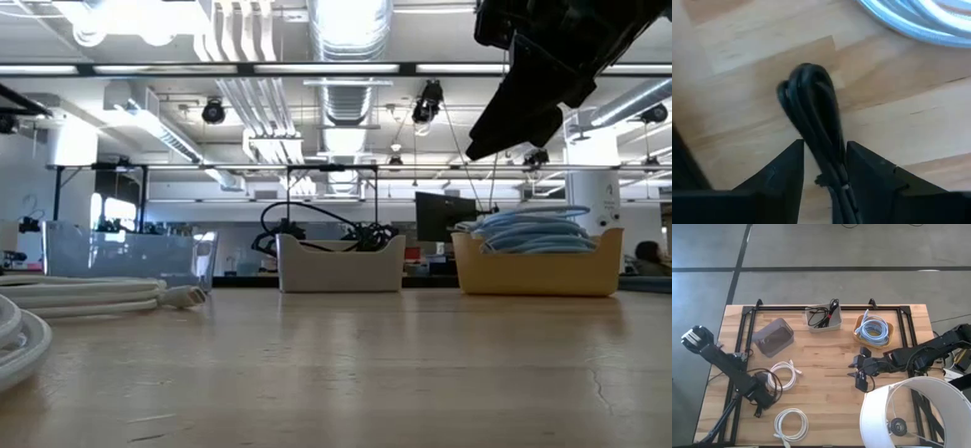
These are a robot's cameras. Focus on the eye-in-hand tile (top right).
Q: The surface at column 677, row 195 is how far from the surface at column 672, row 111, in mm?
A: I get 113 mm.
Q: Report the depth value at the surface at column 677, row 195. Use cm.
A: I'd say 3.4 cm.
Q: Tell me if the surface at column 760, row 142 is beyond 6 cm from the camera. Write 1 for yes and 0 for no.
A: 1
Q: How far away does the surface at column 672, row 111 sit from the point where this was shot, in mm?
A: Its depth is about 121 mm.
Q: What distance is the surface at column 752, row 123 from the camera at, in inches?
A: Maybe 4.9 in.
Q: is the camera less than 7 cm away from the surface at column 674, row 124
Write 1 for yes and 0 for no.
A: 0
